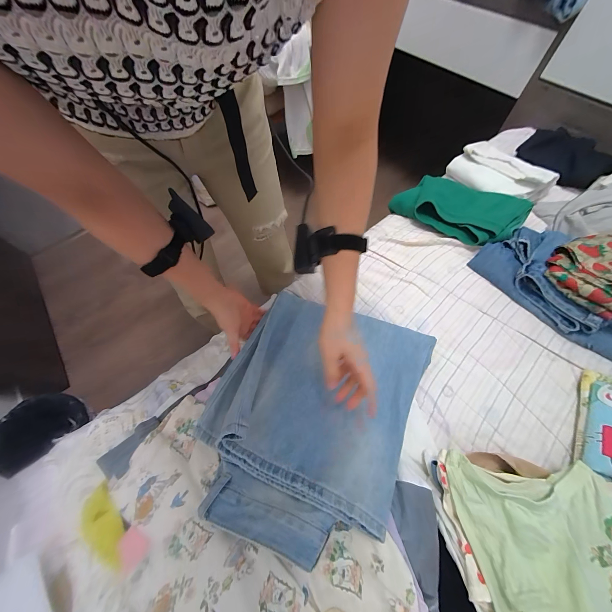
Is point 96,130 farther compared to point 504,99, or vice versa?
point 504,99

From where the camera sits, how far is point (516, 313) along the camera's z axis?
1.823 feet

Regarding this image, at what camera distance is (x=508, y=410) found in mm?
462

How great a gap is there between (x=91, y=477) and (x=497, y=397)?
0.698 metres

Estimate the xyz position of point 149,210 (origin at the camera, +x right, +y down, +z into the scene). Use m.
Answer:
(-0.207, -0.126, 0.341)

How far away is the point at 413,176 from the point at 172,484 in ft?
4.173

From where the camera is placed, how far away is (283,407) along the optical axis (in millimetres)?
405

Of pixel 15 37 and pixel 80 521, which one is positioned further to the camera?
pixel 80 521

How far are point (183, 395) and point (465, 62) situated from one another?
129.8cm

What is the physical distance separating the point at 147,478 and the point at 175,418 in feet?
0.278

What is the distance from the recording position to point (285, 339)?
0.485 metres

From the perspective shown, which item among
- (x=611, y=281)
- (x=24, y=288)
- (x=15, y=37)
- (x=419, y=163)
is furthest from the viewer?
(x=24, y=288)

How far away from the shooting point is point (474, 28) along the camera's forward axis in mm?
805

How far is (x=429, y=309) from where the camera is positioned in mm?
566

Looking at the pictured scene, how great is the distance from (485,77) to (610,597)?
1.238m

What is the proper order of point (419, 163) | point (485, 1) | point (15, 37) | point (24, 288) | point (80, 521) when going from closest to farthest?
point (15, 37), point (80, 521), point (485, 1), point (419, 163), point (24, 288)

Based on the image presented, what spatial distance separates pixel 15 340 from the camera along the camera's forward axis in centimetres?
111.1

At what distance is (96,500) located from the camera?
38.7 cm

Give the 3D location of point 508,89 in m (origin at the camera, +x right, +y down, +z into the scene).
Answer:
(0.648, -0.691, 0.824)

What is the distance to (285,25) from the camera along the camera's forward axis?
0.688ft

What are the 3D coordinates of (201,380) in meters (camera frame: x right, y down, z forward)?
(-0.199, 0.141, 0.492)

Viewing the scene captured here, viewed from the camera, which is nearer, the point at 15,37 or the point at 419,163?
the point at 15,37

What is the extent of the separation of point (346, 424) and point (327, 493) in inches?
3.72
